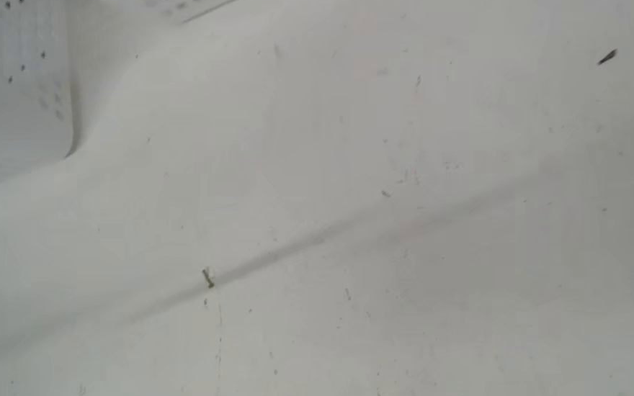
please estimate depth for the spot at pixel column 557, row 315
Depth: 20.3 cm.
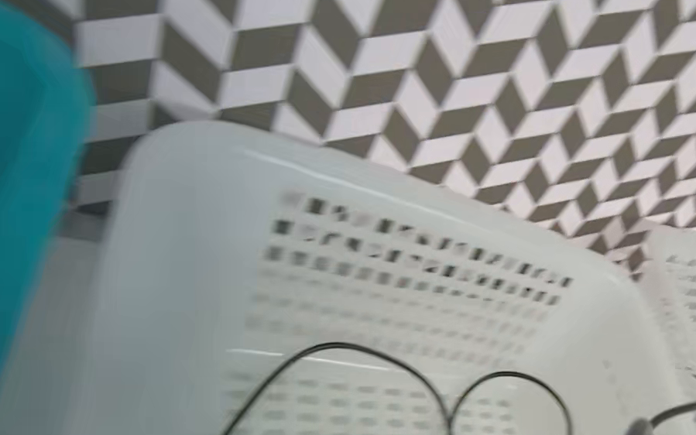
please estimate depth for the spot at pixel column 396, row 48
Depth: 30.2 cm.
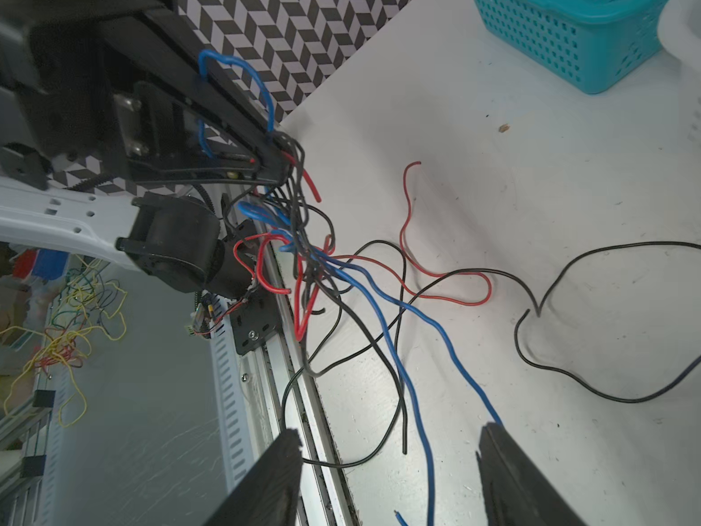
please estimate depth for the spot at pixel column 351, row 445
Depth: 28.2 cm.
